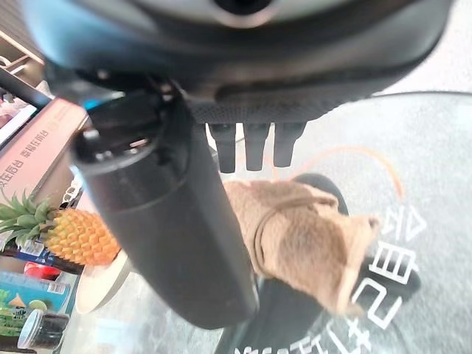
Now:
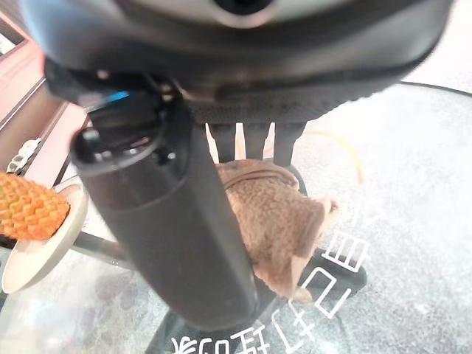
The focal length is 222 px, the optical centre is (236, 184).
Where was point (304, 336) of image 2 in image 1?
[359, 346]
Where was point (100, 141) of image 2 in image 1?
on the gripper
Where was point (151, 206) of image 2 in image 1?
on the gripper
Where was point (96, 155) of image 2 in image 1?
on the gripper
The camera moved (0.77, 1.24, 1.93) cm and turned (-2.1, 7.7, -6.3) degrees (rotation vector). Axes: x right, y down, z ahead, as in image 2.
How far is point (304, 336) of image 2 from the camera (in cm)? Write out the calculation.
In image 1: (359, 346)
Lens distortion: small
With the camera's turn undone = (359, 346) rotated by (2.1, -7.7, 6.3) degrees = (304, 335)
Parallax in y = 335 - 336 = -1 px, too small to triangulate
Estimated depth ≈ 13.6 cm
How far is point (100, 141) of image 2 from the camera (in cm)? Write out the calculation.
In image 1: it moves with the camera, so can't triangulate
Estimated depth ≈ 5.7 cm
